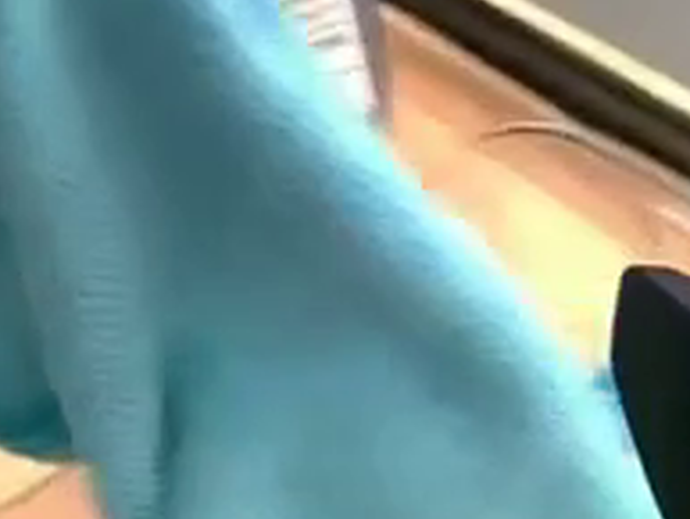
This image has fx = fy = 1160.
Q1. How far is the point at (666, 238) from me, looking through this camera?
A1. 45.8 cm.

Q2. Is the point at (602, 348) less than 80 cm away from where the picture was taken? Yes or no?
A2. Yes.

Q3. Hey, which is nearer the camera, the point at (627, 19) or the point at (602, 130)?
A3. The point at (602, 130).

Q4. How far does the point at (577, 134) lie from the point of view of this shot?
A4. 50.2 cm.

